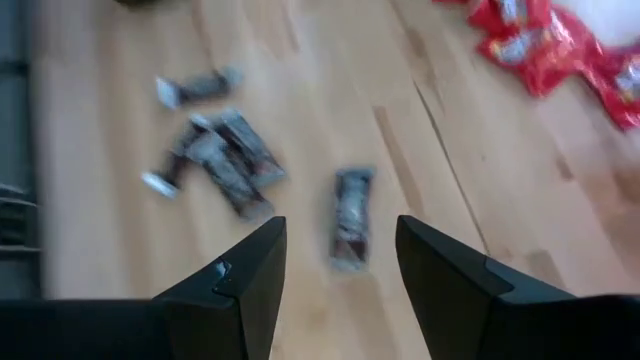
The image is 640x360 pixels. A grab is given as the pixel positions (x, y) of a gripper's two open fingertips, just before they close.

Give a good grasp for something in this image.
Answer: [[323, 214], [382, 219]]

